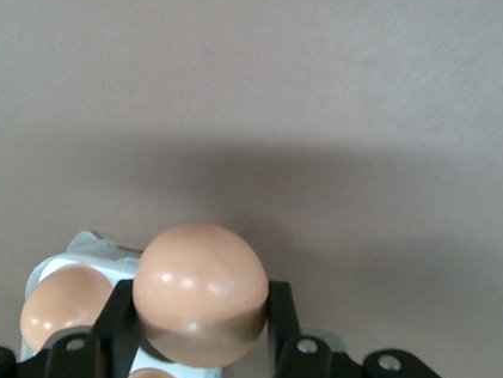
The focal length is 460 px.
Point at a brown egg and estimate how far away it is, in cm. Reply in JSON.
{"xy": [201, 284], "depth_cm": 12.9}
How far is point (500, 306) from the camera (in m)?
0.222
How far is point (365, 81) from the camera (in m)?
0.232
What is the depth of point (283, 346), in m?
0.121
